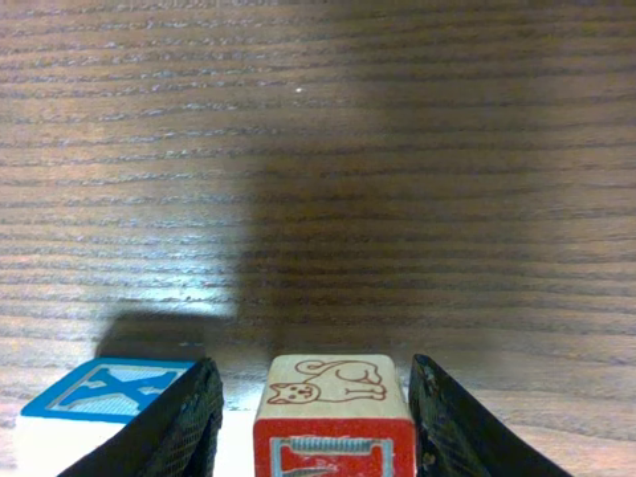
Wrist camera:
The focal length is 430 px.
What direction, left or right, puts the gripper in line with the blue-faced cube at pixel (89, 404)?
I'm going with left.
